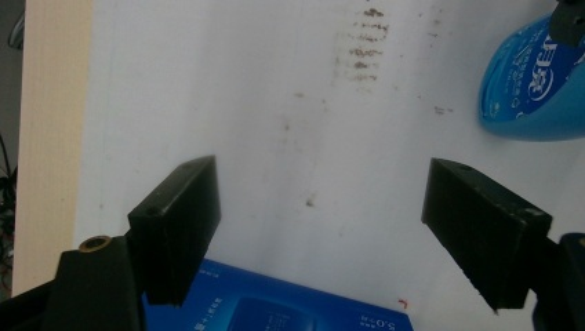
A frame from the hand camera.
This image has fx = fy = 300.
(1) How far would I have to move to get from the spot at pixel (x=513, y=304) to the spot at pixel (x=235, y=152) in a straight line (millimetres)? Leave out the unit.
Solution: 248
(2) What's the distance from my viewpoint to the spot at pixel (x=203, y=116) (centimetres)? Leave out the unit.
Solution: 28.9
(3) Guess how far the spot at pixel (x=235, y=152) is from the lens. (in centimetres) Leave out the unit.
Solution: 29.0
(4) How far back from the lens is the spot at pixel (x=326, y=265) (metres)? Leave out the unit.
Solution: 0.293
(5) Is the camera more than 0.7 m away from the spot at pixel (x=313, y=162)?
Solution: no
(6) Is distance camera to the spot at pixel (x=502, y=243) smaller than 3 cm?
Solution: no
